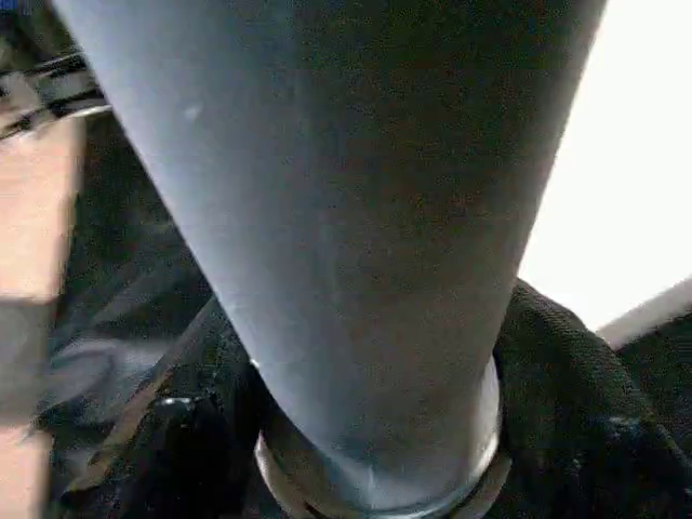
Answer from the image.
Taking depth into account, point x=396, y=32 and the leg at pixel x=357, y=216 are 0.7 inches apart.
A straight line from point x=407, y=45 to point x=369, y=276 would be 0.9 inches long.
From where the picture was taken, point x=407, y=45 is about 1.3 inches away.
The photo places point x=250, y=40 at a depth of 1.3 inches.
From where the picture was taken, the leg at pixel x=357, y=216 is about 1.7 inches away.
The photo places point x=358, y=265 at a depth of 1.8 inches.
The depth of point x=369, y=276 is 1.9 inches.
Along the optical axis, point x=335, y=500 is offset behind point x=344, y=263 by 1.6 inches.
